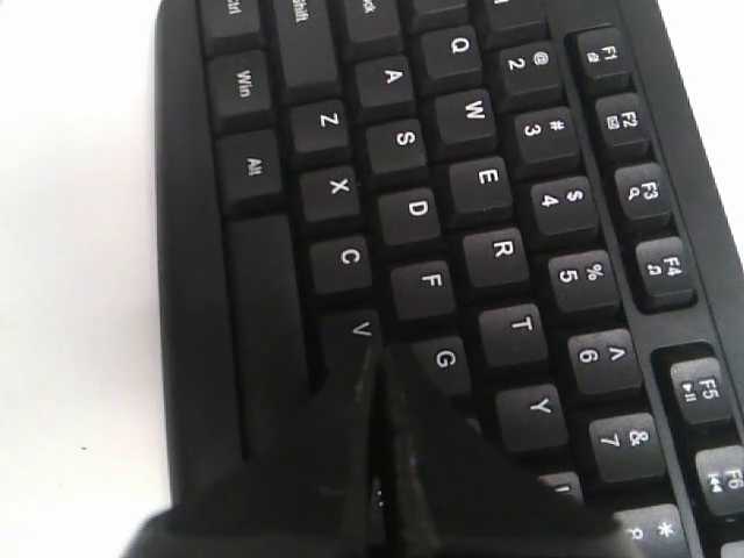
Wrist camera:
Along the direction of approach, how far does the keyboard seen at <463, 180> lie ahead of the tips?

around 4.3 cm

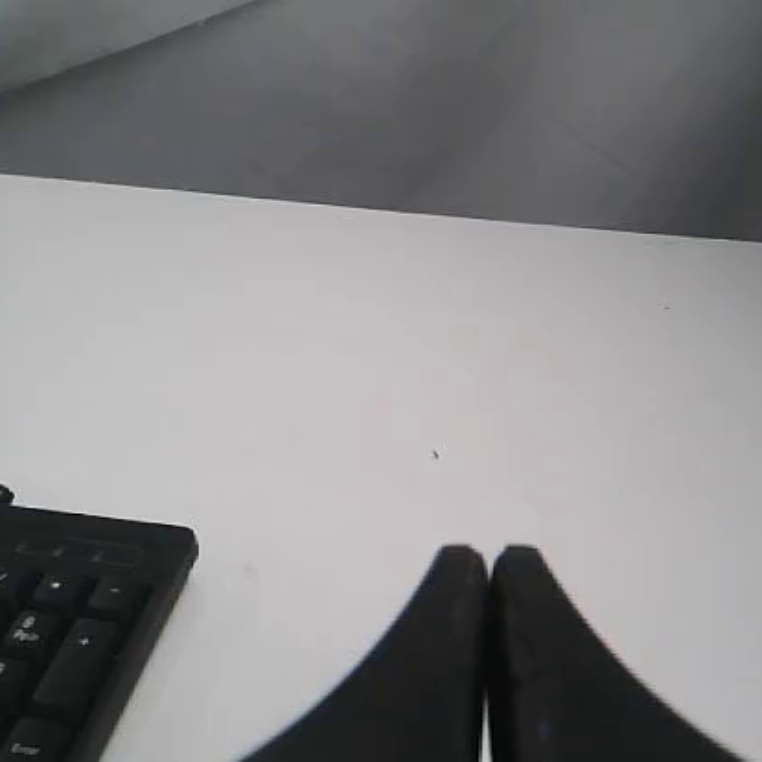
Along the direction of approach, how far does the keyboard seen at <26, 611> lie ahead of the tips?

around 15.6 cm

